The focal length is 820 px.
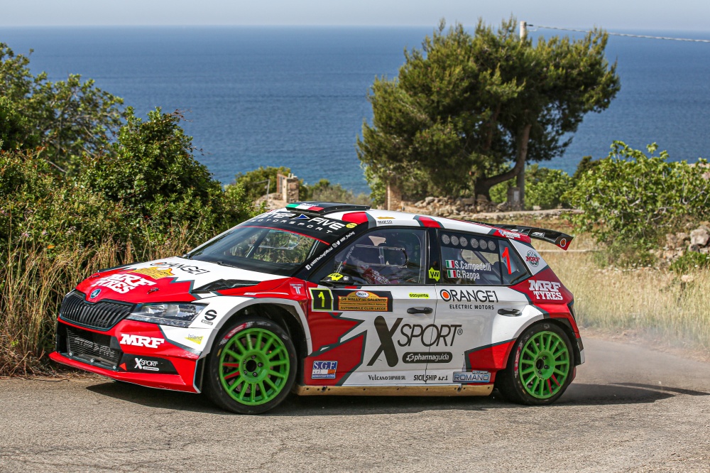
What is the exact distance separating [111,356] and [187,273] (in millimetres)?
892

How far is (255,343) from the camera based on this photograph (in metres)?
6.19

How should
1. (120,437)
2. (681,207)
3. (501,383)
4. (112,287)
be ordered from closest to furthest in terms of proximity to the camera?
(120,437), (112,287), (501,383), (681,207)

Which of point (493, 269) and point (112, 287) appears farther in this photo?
point (493, 269)

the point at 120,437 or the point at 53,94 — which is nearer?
the point at 120,437

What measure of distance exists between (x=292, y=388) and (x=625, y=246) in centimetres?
1701

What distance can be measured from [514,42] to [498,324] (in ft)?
112

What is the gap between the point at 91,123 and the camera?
23828 mm

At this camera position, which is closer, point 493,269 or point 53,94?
point 493,269

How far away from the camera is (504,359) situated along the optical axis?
24.5 feet

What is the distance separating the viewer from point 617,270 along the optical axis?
67.3 feet

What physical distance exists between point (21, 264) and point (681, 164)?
18879mm

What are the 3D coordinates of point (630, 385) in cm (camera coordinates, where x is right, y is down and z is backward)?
(309, 167, -920)

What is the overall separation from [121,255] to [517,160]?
3495 cm

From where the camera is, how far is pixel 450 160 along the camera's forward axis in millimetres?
38062

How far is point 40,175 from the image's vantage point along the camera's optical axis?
31.8 feet

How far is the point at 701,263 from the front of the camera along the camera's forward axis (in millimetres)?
19609

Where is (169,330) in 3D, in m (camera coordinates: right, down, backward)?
(-1.36, 0.69, -6.00)

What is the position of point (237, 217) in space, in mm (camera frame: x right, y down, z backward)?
(-1577, -252, -11023)

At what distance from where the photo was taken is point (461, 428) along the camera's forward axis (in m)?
6.35

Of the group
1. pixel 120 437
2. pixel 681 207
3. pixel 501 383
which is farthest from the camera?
pixel 681 207

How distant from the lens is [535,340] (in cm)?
765

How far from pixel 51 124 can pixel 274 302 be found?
19131 mm
